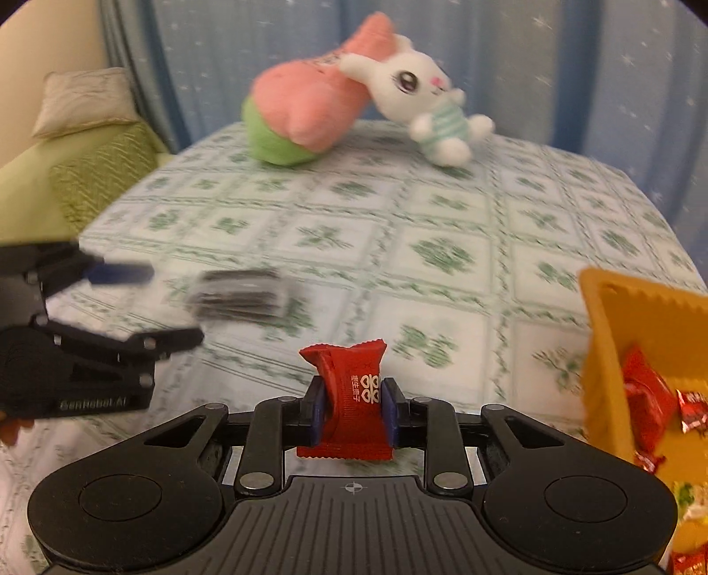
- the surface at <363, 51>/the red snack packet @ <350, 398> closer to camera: red snack packet @ <350, 398>
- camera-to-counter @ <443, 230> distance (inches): 11.0
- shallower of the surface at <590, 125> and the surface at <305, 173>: surface at <305, 173>
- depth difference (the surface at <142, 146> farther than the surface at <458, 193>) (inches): 23.0
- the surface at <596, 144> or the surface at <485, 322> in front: surface at <485, 322>
